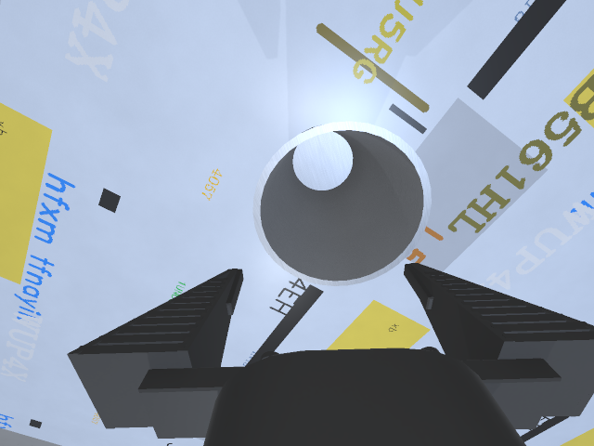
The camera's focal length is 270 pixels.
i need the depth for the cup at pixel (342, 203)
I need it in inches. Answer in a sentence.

The cup at pixel (342, 203) sits 7.3 inches from the camera.

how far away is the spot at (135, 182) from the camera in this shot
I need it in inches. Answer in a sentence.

Looking through the camera, the spot at (135, 182) is about 8.4 inches away.

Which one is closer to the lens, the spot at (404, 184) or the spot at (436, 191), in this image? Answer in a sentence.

For the spot at (404, 184) versus the spot at (436, 191), closer to the camera is the spot at (404, 184).

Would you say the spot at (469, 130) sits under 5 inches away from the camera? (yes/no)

no

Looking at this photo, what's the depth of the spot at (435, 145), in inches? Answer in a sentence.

The estimated depth of the spot at (435, 145) from the camera is 7.8 inches.

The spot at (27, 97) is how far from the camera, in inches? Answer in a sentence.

The depth of the spot at (27, 97) is 7.4 inches.

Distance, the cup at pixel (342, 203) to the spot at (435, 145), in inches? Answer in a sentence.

The direct distance between the cup at pixel (342, 203) and the spot at (435, 145) works out to 3.4 inches.

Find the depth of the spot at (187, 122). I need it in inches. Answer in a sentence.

The camera sees the spot at (187, 122) at a depth of 7.6 inches.

